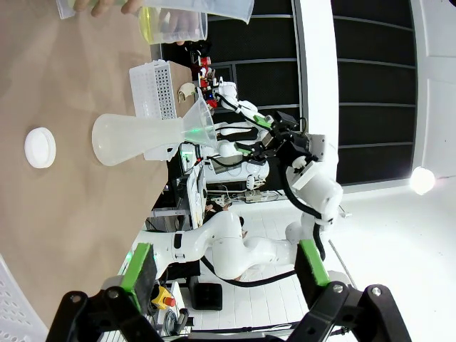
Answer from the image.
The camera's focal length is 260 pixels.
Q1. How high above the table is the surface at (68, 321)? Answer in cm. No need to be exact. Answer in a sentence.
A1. It's 18cm up.

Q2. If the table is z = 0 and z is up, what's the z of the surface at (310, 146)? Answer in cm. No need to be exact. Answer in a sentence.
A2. It's 44cm up.

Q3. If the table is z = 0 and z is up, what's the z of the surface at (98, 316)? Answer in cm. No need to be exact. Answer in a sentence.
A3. Its height is 19cm.

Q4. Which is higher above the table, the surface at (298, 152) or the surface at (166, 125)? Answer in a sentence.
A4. It's the surface at (298, 152).

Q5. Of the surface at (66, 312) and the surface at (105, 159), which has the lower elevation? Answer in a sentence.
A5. The surface at (105, 159) is lower.

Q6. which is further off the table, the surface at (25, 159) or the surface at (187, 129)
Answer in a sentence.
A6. It's the surface at (187, 129).

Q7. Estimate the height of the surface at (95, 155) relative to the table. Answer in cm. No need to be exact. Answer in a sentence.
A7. It's 0cm up.

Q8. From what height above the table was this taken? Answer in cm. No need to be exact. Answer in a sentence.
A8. The camera is at 25cm.

